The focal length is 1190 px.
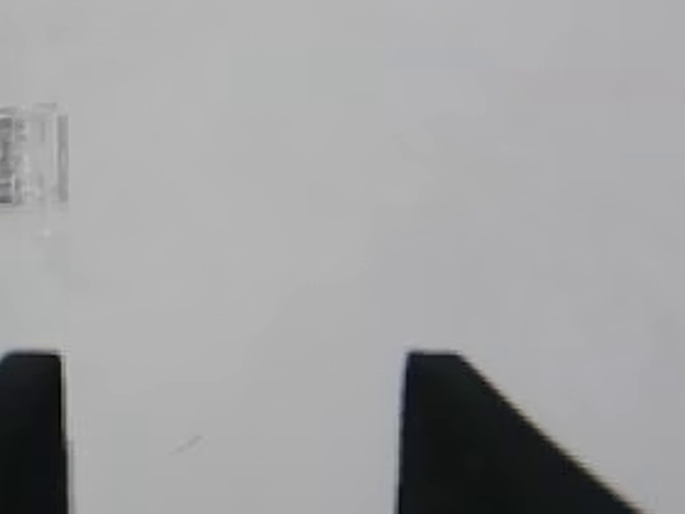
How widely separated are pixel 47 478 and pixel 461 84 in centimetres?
34.9

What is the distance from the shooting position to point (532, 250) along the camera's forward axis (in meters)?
0.401

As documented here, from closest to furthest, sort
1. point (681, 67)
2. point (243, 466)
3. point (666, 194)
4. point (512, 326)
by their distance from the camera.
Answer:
point (243, 466), point (512, 326), point (666, 194), point (681, 67)

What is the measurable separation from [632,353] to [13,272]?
0.646ft

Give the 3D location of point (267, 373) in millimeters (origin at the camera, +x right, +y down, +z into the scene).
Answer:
(-23, 36, 368)

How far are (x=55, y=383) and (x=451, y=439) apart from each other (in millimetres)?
37

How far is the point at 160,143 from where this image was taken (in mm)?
414

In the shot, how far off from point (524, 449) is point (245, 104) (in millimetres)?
339

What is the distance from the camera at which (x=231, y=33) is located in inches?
17.54

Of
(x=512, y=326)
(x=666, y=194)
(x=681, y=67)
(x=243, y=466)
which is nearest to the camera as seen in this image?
(x=243, y=466)

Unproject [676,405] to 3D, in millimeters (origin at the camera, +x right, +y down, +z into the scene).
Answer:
(99, 44, 374)

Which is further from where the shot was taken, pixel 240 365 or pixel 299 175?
pixel 299 175

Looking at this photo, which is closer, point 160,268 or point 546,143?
point 160,268

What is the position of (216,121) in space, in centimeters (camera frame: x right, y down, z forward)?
(-4.5, -4.8, 42.2)

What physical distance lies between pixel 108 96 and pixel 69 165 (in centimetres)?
3.3

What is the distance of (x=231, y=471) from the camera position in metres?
0.349

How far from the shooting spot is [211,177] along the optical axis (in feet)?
1.336

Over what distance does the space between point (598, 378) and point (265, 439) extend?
10.4 centimetres

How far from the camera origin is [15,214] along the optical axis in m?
0.392

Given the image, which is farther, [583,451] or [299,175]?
[299,175]

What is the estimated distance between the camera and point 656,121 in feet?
1.433

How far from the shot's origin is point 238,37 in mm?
444

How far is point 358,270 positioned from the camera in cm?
39.1
